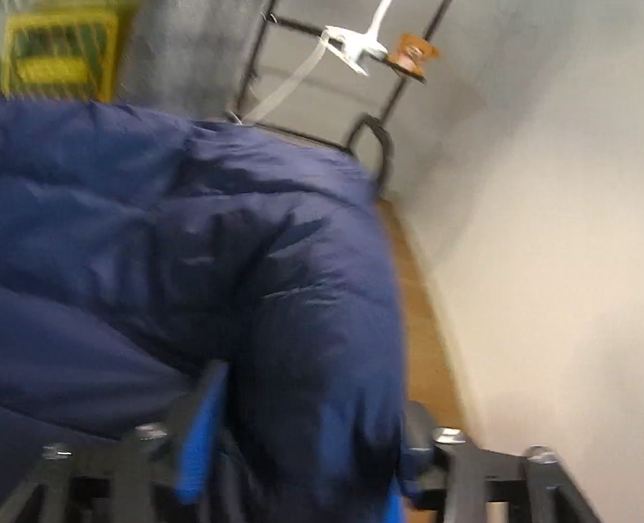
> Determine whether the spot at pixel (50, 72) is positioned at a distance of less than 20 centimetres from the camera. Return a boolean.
False
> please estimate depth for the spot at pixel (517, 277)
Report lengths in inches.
30.3 inches
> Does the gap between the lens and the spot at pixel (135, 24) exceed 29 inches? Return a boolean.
False
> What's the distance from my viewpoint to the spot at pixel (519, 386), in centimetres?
68.0 centimetres
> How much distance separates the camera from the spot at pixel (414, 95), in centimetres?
110.6 centimetres
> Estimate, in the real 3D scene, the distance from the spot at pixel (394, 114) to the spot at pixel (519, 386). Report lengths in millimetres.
996 millimetres
